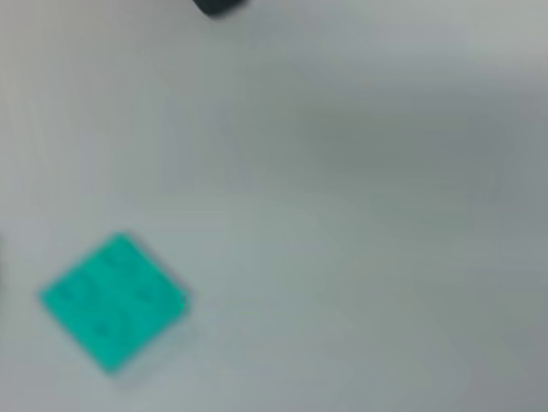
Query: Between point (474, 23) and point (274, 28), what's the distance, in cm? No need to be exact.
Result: 7 centimetres
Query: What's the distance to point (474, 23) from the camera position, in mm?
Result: 332 millimetres
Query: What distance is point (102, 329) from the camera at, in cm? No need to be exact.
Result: 26 centimetres
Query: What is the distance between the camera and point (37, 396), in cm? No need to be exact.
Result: 26 centimetres
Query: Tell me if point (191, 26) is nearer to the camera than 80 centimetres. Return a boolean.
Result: true
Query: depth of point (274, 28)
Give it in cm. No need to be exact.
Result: 33 centimetres
